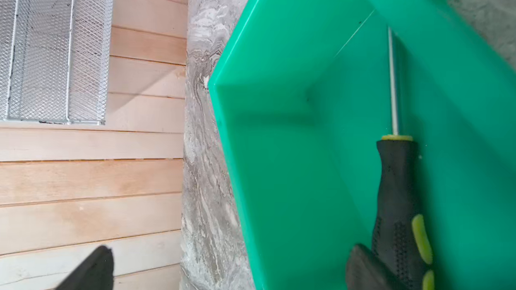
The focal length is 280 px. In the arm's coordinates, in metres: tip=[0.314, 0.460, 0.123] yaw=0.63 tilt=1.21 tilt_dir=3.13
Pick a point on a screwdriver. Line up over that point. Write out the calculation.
Screwdriver: at (396, 198)
Going straight down, the gripper lands at: (408, 231)
Gap right in the image ≈ -0.004 m
Gap up in the image ≈ 0.013 m
Image right, in the arm's axes = (cos(yaw), sin(yaw)) = (cos(0.63), sin(0.63)) = (0.808, 0.589)
Image up, in the arm's axes = (-sin(yaw), cos(yaw)) = (-0.589, 0.808)
Move = gap right × image right + gap up × image up = -0.004 × (0.808, 0.589) + 0.013 × (-0.589, 0.808) = (-0.011, 0.008) m
Target = tip + move = (0.314, 0.460) + (-0.011, 0.008) = (0.303, 0.468) m
Length of the move = √((-0.011)² + 0.008²) = 0.014 m
Lined up to begin with (within 0.02 m)? 0.014 < 0.02, so yes
